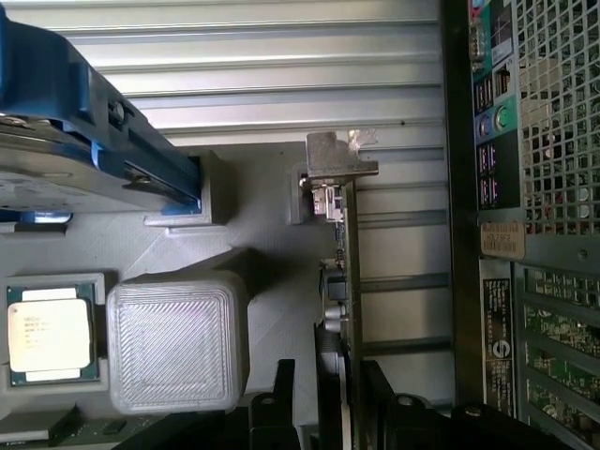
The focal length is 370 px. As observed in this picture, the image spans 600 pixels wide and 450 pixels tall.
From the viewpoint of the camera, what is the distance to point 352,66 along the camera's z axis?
0.744ft

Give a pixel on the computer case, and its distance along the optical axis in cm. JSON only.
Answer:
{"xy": [525, 235], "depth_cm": 16.9}

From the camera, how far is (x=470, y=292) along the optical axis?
211 mm

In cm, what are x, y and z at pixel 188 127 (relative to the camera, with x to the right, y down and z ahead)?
(-6.7, -6.1, 22.2)

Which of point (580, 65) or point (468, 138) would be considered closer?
point (580, 65)

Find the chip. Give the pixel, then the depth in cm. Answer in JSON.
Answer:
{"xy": [50, 332], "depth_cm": 19.4}

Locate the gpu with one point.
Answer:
[349, 267]

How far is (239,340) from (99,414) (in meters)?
0.184

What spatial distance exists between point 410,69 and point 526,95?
8.1cm

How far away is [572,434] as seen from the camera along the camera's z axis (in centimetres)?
18.4

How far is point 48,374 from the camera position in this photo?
19.6 centimetres

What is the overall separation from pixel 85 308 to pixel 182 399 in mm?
150

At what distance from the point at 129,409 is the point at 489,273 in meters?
0.198

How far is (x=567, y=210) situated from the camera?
14.4 cm

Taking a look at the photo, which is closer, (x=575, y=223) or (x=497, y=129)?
(x=575, y=223)

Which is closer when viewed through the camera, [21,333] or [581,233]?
[581,233]

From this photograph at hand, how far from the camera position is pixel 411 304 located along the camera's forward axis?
227 millimetres

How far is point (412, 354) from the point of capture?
0.743 ft

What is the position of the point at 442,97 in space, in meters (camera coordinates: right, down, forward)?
(0.083, -0.076, 0.213)

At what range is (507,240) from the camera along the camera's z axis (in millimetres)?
183
